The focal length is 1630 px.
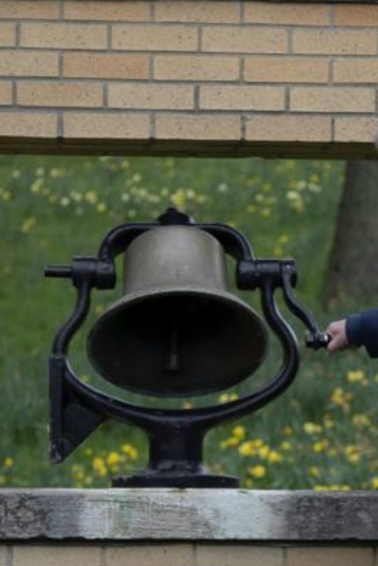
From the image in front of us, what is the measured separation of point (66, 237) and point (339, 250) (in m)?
2.90

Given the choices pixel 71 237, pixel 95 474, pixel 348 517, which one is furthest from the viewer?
pixel 71 237

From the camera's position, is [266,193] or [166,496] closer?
[166,496]

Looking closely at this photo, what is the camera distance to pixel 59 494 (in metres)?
4.51

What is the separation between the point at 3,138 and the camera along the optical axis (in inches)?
185

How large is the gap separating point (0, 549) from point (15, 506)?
0.45ft

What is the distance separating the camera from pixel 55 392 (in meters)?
4.67

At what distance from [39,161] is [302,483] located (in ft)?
28.3

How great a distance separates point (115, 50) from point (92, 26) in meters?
0.09

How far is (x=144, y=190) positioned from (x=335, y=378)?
5.13 m

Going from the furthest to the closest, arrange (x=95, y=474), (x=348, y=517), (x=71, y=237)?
1. (x=71, y=237)
2. (x=95, y=474)
3. (x=348, y=517)

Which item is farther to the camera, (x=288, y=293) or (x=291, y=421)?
(x=291, y=421)

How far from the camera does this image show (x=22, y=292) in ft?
43.5

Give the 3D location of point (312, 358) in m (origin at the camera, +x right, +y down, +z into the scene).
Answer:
(0.81, 0.50, 10.74)

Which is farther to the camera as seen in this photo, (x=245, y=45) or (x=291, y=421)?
(x=291, y=421)

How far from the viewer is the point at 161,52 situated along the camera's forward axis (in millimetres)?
4661

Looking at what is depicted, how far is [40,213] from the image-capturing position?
1488 centimetres

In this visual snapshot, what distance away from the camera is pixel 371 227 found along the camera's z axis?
12347 mm

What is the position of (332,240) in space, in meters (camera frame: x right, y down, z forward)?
(1.19, -0.35, 13.57)

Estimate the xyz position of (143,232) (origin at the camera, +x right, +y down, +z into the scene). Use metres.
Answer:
(-0.13, -0.15, 4.80)

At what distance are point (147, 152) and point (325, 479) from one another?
3738mm

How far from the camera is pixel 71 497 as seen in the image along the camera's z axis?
450cm

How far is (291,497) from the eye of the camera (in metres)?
4.53
